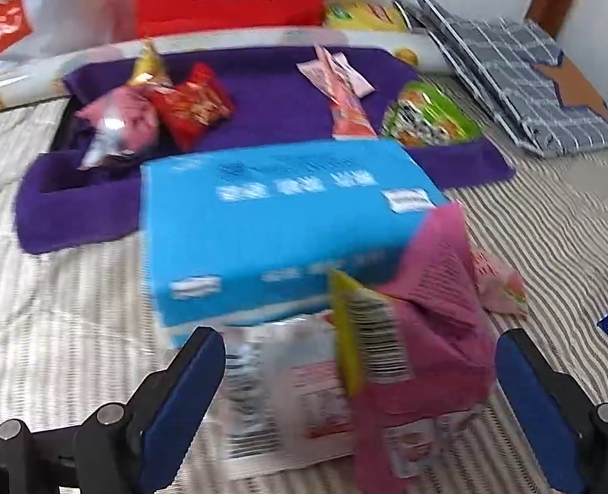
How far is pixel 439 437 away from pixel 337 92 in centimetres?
29.5

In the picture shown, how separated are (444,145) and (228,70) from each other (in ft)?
0.760

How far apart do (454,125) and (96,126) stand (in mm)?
263

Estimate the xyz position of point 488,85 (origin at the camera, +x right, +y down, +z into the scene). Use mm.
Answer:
(203, -183, 382)

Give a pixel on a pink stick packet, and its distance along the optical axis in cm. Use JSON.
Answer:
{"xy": [345, 96], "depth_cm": 33.2}

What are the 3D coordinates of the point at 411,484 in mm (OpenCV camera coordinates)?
(45, 110, 153)

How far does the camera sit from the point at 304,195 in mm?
185

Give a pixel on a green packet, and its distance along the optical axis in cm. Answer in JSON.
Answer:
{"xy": [429, 115], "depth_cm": 26.7}

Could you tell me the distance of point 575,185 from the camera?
33.1cm

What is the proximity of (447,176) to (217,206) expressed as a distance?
19.1 centimetres

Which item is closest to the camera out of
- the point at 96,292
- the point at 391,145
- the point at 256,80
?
the point at 96,292

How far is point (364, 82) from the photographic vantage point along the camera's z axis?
36.9 centimetres

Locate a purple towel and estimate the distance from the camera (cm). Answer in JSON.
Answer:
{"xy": [265, 96], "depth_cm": 35.8}

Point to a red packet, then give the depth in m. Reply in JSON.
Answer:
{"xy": [191, 102], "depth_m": 0.283}

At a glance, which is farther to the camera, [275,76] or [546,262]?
[275,76]

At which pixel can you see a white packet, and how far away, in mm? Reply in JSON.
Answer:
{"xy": [278, 410], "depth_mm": 156}

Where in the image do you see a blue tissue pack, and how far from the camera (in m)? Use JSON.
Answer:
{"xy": [271, 218], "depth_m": 0.175}

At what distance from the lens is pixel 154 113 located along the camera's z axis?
0.255 metres

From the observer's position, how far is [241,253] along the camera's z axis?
0.162 meters

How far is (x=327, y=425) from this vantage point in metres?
0.156

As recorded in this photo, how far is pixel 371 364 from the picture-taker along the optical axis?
5.38 inches

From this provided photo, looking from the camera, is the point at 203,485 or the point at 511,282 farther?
the point at 511,282

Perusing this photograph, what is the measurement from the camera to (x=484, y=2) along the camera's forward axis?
54.7 centimetres
